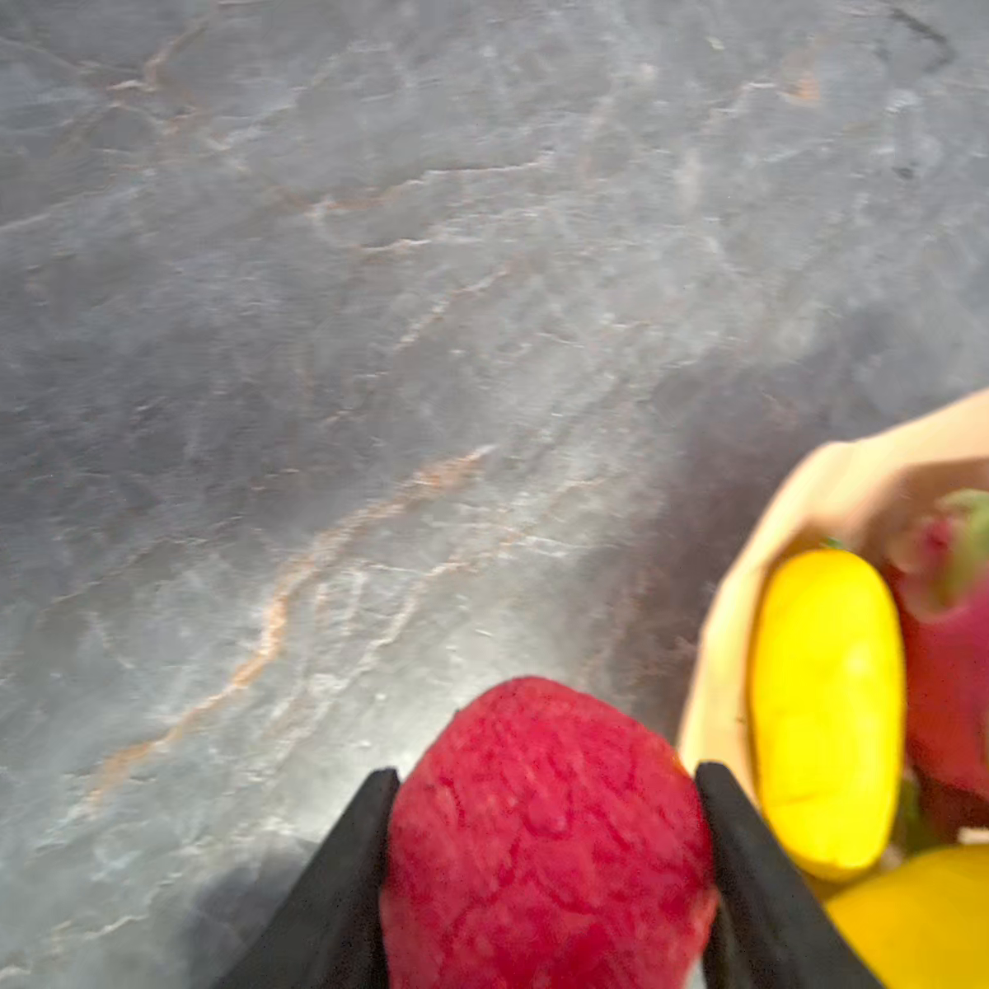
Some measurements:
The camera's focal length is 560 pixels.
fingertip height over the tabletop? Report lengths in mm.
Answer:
124
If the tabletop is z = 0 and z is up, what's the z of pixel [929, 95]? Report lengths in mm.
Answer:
0
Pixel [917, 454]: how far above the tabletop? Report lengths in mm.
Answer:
48
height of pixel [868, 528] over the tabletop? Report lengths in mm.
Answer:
29
